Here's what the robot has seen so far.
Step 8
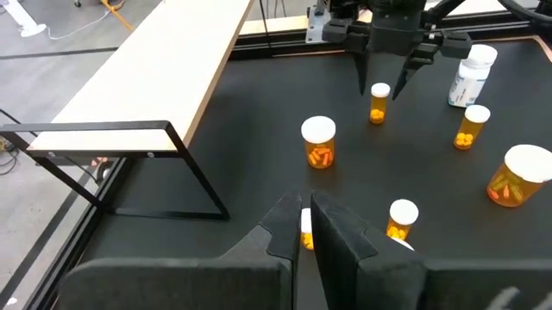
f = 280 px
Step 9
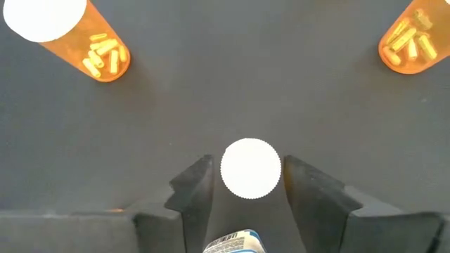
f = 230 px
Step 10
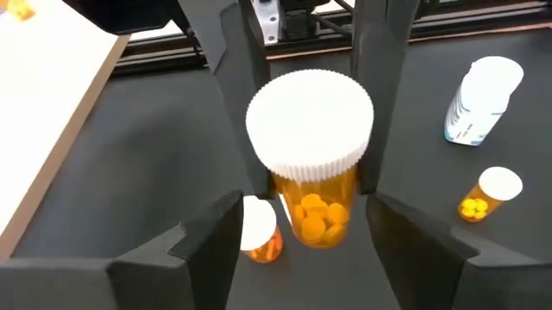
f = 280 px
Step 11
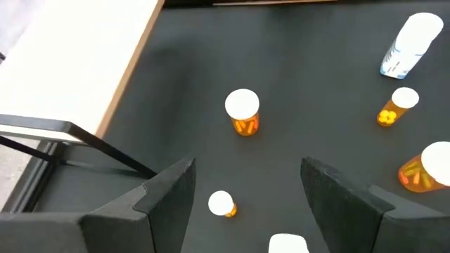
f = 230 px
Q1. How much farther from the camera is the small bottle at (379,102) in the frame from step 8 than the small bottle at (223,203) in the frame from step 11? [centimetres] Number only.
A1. 15.5

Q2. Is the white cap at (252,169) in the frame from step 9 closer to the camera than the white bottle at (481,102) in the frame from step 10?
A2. Yes.

